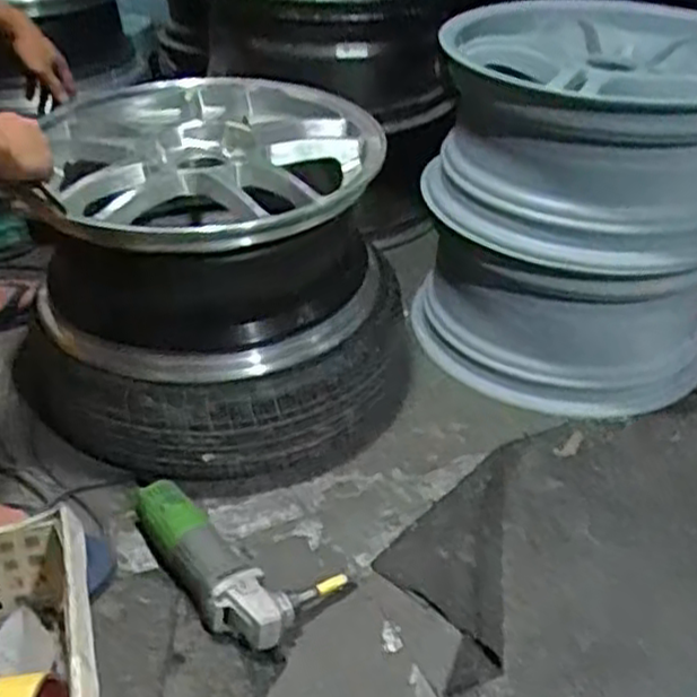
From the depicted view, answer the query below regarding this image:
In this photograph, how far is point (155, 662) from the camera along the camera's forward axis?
825mm

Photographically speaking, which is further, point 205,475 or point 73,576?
point 205,475

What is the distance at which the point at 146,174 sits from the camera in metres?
0.960

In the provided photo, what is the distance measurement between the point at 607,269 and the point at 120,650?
76.1cm

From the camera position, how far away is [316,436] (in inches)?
40.87

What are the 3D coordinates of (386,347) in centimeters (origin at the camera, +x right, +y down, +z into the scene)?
(4.9, -0.2, 105.9)

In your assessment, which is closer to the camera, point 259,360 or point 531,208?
point 259,360

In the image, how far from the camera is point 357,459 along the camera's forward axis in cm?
107.8

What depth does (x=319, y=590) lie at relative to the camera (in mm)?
893

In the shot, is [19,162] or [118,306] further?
[118,306]

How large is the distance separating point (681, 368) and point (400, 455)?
1.410ft

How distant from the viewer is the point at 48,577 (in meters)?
0.833

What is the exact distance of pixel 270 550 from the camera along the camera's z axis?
0.944 meters

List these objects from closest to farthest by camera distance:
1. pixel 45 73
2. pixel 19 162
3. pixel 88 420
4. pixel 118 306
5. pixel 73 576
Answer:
pixel 73 576 → pixel 19 162 → pixel 118 306 → pixel 88 420 → pixel 45 73

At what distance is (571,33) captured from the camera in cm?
117.2

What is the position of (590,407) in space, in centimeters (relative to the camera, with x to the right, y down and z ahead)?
(34.3, 8.3, 118.4)

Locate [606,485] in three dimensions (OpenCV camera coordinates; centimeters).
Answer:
(32.0, 17.0, 104.1)

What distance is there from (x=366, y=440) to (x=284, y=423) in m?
0.148

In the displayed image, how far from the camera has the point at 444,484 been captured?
1037 mm

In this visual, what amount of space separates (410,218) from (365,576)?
82.0 centimetres

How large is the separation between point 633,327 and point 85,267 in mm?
723

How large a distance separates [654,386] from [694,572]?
0.313m

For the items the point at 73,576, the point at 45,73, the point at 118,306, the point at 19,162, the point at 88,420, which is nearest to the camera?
the point at 73,576
